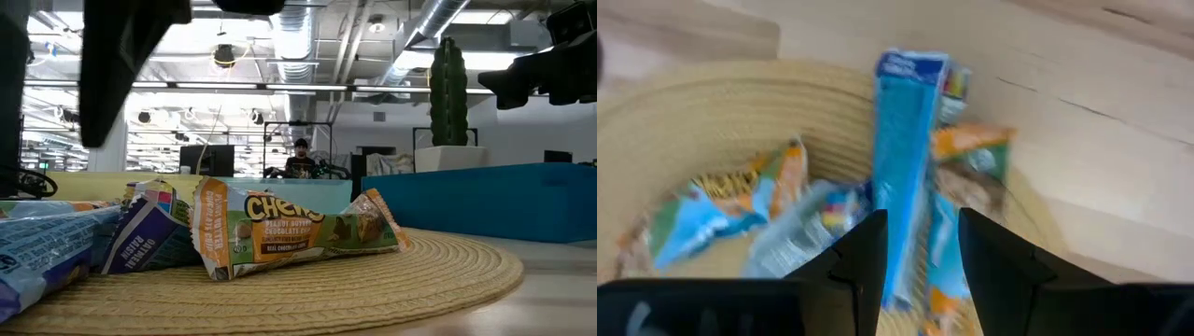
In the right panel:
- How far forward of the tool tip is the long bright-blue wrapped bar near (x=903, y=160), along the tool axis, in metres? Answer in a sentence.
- Depth-wise, along the approach, the long bright-blue wrapped bar near (x=903, y=160) lies in front of the fingers by 0.023 metres.
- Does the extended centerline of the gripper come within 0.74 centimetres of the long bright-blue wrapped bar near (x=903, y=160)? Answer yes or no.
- no
